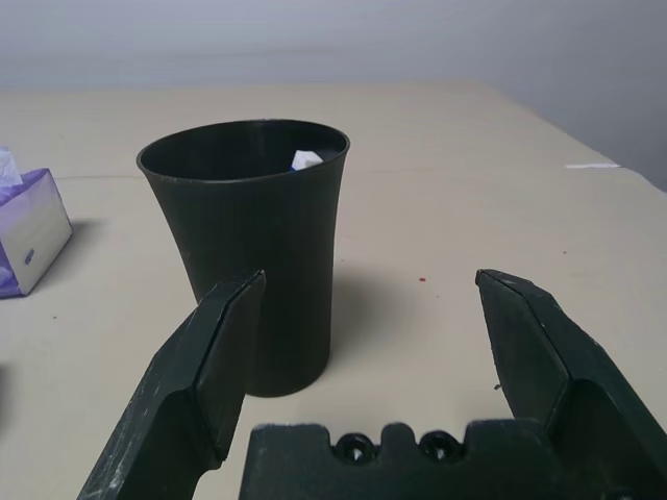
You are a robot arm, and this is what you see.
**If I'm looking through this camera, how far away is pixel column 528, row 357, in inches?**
Its depth is about 3.6 in.

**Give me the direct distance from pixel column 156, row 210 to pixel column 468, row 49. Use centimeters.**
Around 92.1 cm.

